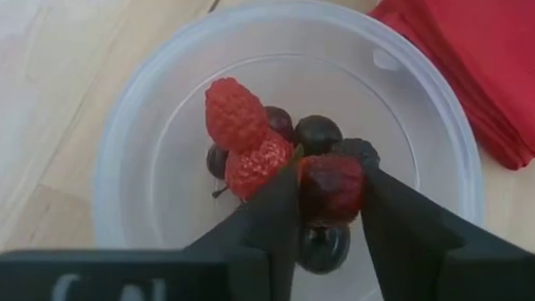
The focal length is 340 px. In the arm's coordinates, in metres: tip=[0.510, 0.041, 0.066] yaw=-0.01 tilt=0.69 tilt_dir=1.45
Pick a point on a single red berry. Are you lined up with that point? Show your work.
Single red berry: pixel (330, 184)
Where the gripper would land if it went straight down: (322, 186)
Gap right in the picture: about -0.001 m
Gap up in the picture: about -0.002 m
Picture right, in the arm's axes = (cos(yaw), sin(yaw)) = (cos(-0.01), sin(-0.01)) = (1.000, -0.010)
Picture up, in the arm's axes = (-sin(yaw), cos(yaw)) = (0.010, 1.000)
Move = gap right * picture right + gap up * picture up = -0.001 * (1.000, -0.010) + (-0.002) * (0.010, 1.000) = (-0.001, -0.002) m
Target = tip + move = (0.510, 0.041) + (-0.001, -0.002) = (0.509, 0.039) m
Distance to move = sqrt((-0.001)^2 + (-0.002)^2) = 0.002 m
Lined up (within 0.02 m)? 0.002 < 0.02, so yes
